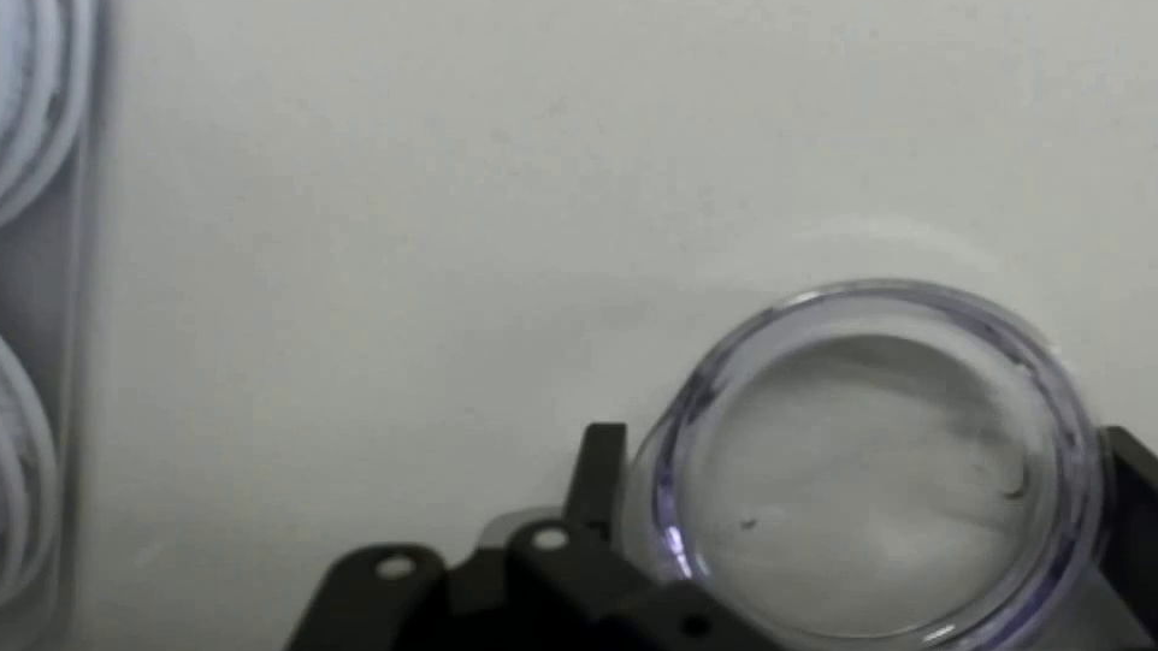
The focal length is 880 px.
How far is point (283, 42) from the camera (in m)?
0.162
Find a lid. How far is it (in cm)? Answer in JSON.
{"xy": [866, 483], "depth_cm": 17.4}
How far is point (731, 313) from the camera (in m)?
0.171
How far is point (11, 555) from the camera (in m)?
0.173
